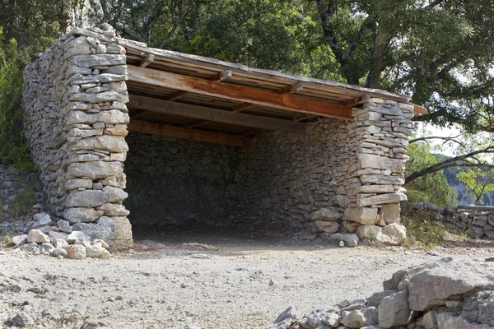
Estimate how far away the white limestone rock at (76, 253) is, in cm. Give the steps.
Edges: (66, 251), (86, 251)
Physical span ≈ 23.4 cm
Span in the image = 86 − 66 = 20 px
Focal length ≈ 580 px
Distance from the camera = focal length × physical span ÷ span in the image = 580 × 23.4 ÷ 20 = 678.6 cm
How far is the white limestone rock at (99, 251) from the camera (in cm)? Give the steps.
Edges: (85, 252), (109, 252)
Physical span ≈ 28.6 cm
Span in the image = 109 − 85 = 24 px
Distance from the camera = focal length × physical span ÷ span in the image = 580 × 28.6 ÷ 24 = 691.2 cm
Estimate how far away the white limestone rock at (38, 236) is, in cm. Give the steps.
Edges: (26, 238), (49, 239)
Physical span ≈ 27.8 cm
Span in the image = √((49 − 26)² + (239 − 238)²) = 23 px
Distance from the camera = focal length × physical span ÷ span in the image = 580 × 27.8 ÷ 23 = 701.0 cm
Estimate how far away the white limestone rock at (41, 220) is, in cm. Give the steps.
Edges: (31, 225), (52, 220)
Physical span ≈ 28.2 cm
Span in the image = √((52 − 31)² + (225 − 220)²) = 22 px
Distance from the camera = focal length × physical span ÷ span in the image = 580 × 28.2 ÷ 22 = 743.5 cm
